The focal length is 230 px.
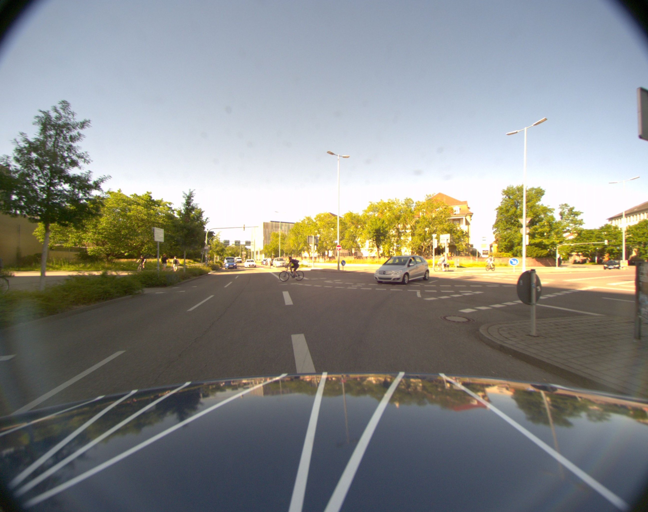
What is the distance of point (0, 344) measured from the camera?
4.73 metres

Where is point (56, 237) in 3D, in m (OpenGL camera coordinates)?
(-23.31, 1.86, -19.71)

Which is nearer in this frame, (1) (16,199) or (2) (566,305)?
(1) (16,199)

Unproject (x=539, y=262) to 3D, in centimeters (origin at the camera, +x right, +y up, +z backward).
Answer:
(5290, -97, -5632)

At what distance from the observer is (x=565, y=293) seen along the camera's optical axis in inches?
374

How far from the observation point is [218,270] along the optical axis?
30402 millimetres

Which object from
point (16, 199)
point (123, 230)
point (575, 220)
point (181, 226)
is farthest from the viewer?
point (575, 220)

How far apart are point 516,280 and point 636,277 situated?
1298 cm

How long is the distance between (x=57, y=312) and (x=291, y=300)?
21.4 ft

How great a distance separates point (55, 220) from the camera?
6250 millimetres

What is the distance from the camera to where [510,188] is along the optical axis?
212 ft

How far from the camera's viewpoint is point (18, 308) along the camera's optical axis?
542 centimetres

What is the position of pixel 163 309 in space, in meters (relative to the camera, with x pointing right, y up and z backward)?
(-5.51, -1.73, -7.74)

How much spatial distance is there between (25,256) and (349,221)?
208 ft

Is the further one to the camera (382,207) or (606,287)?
(382,207)

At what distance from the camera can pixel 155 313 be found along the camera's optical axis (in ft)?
23.9

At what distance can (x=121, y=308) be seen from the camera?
7.97 metres

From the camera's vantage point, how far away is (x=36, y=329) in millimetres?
5487

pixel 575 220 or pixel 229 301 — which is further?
pixel 575 220

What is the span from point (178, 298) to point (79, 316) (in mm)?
3283

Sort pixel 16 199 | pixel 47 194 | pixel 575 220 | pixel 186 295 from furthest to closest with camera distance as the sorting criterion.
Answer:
pixel 575 220
pixel 186 295
pixel 47 194
pixel 16 199

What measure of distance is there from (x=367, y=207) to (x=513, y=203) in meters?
39.6

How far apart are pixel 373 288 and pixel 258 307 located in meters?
6.24
